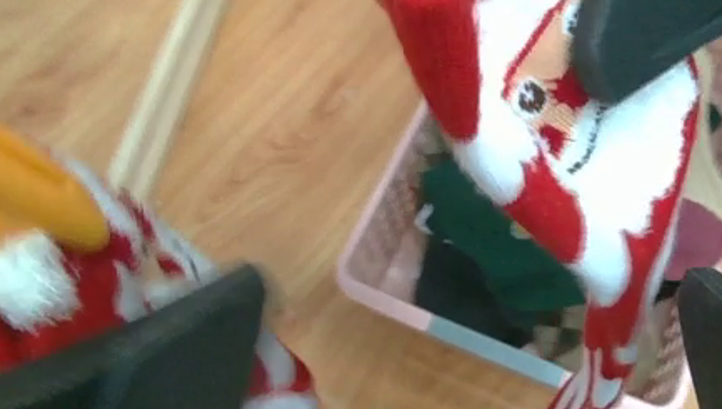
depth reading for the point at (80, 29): 63.6 centimetres
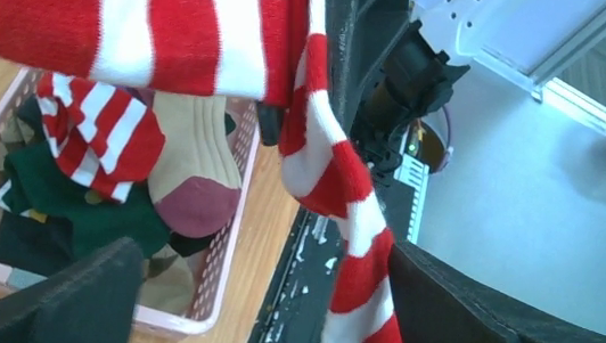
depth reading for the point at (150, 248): 38.2 centimetres
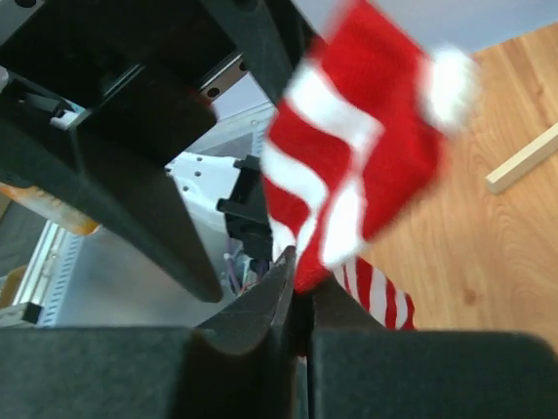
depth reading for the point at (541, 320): 34.8 centimetres
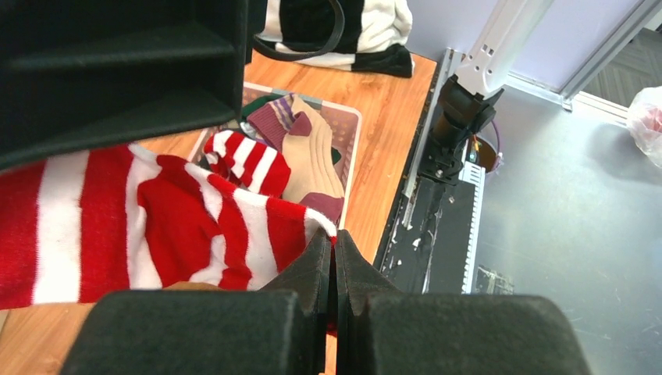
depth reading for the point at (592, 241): 57.0 centimetres
